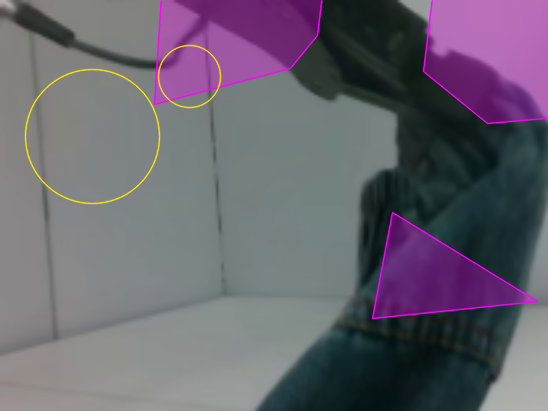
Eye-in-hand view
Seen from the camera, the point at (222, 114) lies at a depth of 139 cm.
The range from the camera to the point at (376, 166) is 122 cm.
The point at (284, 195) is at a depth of 132 cm.
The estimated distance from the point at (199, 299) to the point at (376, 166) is 42 cm.
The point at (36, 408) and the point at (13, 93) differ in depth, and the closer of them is the point at (36, 408).
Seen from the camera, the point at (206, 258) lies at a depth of 136 cm.
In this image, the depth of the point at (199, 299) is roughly 135 cm.
